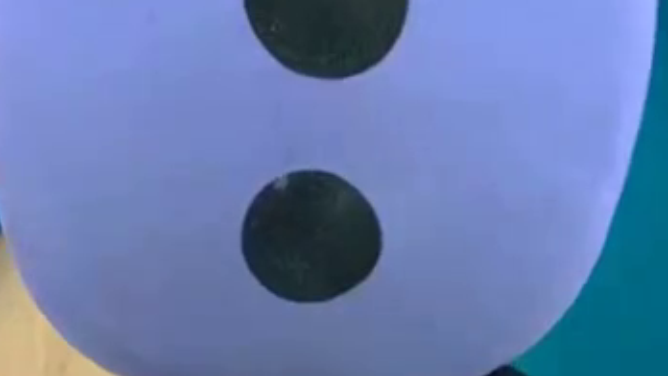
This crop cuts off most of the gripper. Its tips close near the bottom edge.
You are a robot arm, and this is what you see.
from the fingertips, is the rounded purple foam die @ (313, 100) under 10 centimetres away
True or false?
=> True.
